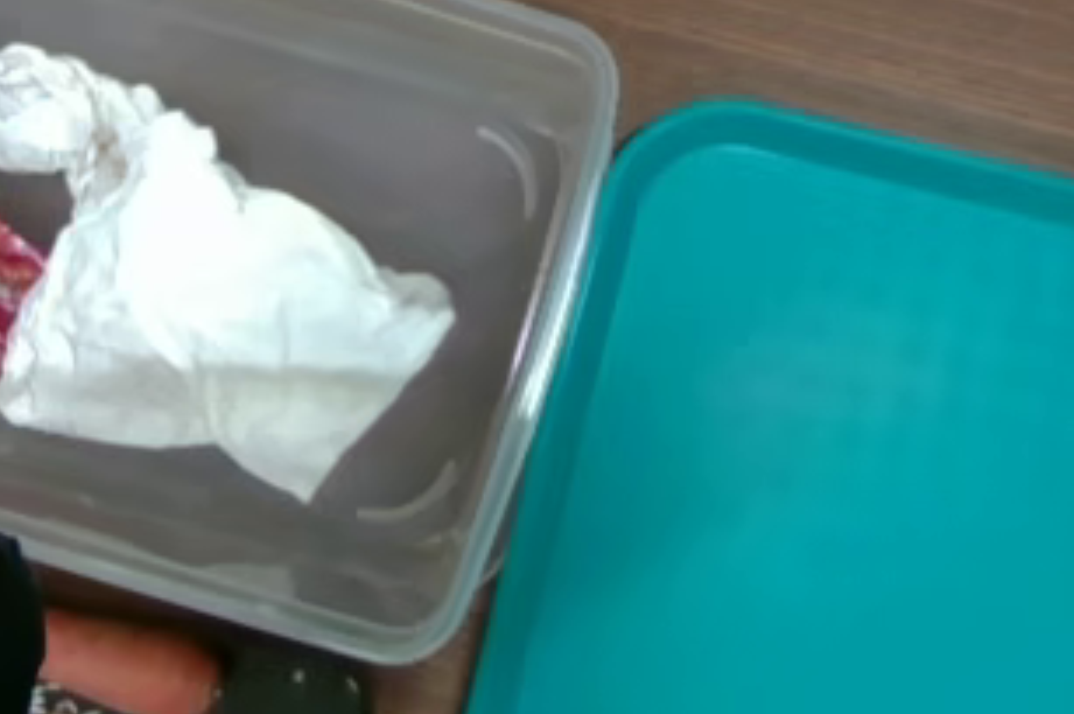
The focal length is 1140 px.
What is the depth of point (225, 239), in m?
0.373
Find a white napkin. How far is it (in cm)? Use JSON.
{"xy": [218, 330], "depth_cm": 37.6}
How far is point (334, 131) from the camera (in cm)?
42.4
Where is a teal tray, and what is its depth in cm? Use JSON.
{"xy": [956, 379], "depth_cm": 41.3}
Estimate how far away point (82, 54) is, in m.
0.425
